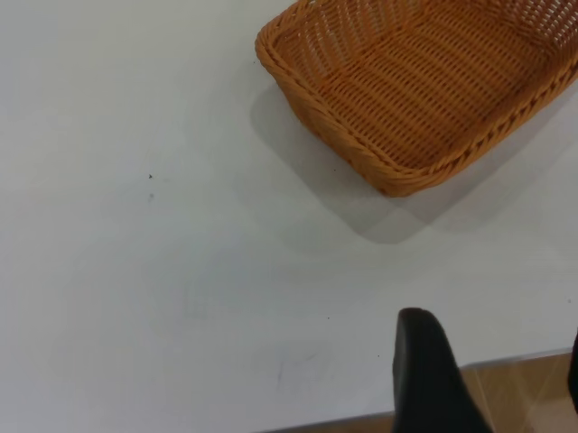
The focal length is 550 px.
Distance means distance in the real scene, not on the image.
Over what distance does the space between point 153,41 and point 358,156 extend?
0.913 ft

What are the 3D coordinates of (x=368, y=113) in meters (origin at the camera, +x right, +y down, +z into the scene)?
(0.068, -0.101, 0.507)

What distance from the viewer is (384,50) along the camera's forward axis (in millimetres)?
537

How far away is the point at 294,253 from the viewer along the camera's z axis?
0.46 meters

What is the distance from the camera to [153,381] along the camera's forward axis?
413 millimetres

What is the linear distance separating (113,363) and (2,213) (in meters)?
0.17

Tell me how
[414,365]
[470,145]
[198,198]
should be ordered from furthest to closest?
[198,198] → [470,145] → [414,365]

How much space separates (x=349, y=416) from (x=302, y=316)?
0.08 m

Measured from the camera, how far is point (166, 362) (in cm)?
41.9

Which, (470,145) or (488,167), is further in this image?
(488,167)

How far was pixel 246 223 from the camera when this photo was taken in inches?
18.59

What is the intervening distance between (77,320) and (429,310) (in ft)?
0.90

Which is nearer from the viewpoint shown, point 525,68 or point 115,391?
point 115,391

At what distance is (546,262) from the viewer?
454 millimetres

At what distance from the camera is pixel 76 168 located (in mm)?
498

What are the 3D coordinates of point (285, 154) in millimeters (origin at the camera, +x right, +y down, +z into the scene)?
(-9, -63, 504)

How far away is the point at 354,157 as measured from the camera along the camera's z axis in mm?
429

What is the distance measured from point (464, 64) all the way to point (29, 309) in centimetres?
44.1

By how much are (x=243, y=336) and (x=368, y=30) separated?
305 millimetres

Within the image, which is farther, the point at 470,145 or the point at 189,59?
the point at 189,59

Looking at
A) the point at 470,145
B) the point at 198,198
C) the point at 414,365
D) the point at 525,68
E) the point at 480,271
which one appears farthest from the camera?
the point at 525,68

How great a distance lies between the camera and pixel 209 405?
40.5cm

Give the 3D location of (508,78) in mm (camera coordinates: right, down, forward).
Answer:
(200, -135, 522)
